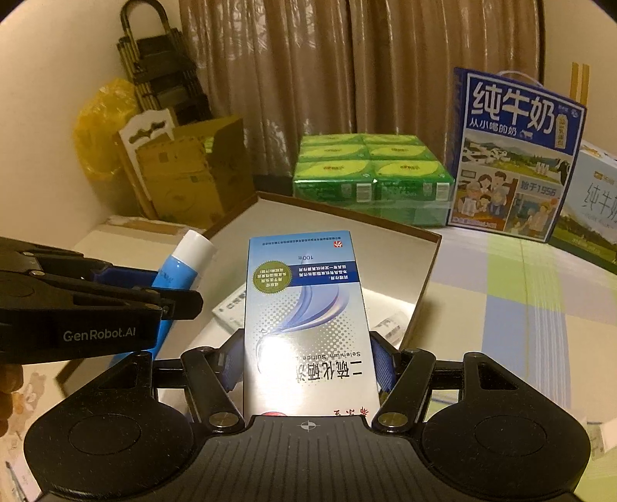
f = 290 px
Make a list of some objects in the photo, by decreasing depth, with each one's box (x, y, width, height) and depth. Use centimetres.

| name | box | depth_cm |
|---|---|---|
| brown curtain | [180, 0, 361, 175] | 122.0 |
| brown cardboard box | [137, 116, 117, 113] | 97.6 |
| yellow plastic bag | [72, 78, 68, 103] | 91.4 |
| green tissue pack | [293, 134, 161, 92] | 42.7 |
| small white box | [212, 283, 34, 50] | 34.1 |
| blue milk carton box | [447, 68, 139, 174] | 33.8 |
| white open box | [57, 193, 384, 201] | 33.4 |
| blue milk carton box | [243, 231, 136, 193] | 12.1 |

